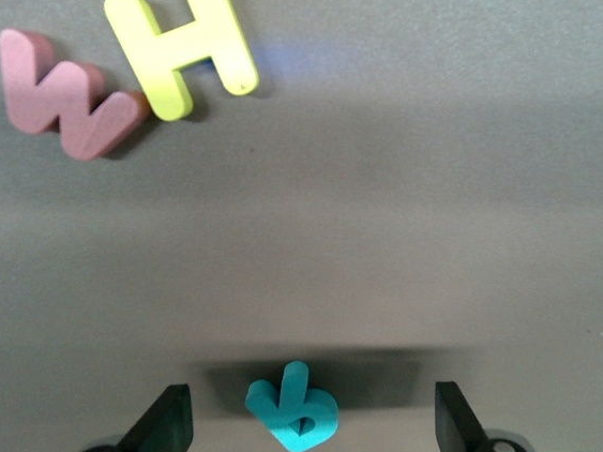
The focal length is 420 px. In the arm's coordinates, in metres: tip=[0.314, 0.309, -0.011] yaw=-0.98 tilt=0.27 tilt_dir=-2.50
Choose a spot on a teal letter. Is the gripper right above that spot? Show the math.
Teal letter: pixel (292, 409)
Going straight down, the gripper lands at: (314, 389)
Offset right in the picture ≈ -0.007 m
Offset up in the picture ≈ 0.004 m
Picture right, in the arm's axes = (cos(yaw), sin(yaw)) = (cos(-0.98), sin(-0.98)) = (0.557, -0.830)
Picture up, in the arm's axes = (-sin(yaw), cos(yaw)) = (0.830, 0.557)
Move = offset right * picture right + offset up * picture up = -0.007 * (0.557, -0.830) + 0.004 * (0.830, 0.557) = (-0.001, 0.008) m
Target = tip + move = (0.314, 0.309) + (-0.001, 0.008) = (0.313, 0.317) m
Length of the move = sqrt((-0.001)^2 + 0.008^2) = 0.008 m
Lined up (within 0.02 m)? 0.008 < 0.02, so yes
